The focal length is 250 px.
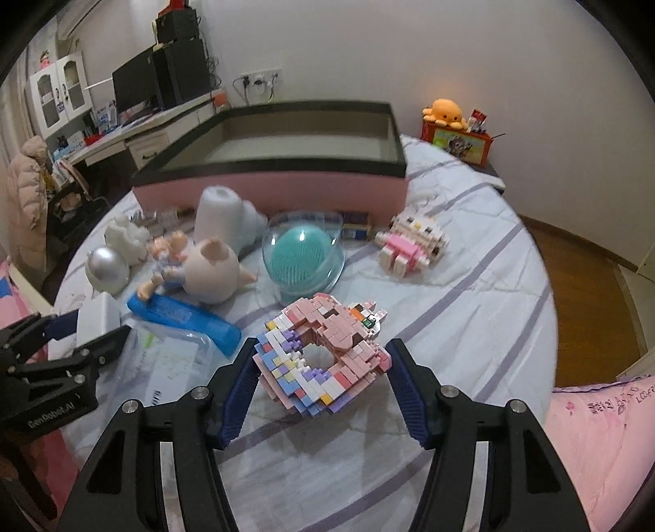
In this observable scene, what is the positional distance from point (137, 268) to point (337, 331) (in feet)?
0.649

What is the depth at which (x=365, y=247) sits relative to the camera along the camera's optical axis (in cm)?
18.3

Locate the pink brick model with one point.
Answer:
[324,352]

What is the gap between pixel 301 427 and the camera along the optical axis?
0.108 m

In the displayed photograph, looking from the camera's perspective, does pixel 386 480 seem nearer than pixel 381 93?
Yes

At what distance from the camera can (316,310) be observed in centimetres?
11.2

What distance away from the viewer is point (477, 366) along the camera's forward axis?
4.66 inches

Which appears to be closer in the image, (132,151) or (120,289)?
(120,289)

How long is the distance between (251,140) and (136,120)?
1392 mm

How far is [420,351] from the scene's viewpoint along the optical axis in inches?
5.08

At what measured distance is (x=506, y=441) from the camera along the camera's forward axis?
49 millimetres

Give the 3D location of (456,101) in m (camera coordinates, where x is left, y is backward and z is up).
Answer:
(-0.668, -0.886, 0.894)

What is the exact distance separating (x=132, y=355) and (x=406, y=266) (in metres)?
0.195

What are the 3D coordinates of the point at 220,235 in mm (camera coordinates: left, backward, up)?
(70, -163, 31)

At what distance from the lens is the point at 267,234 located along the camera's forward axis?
18.8 cm

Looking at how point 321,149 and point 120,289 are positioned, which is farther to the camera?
point 321,149

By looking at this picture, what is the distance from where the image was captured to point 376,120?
315 mm

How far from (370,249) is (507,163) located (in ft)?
4.813
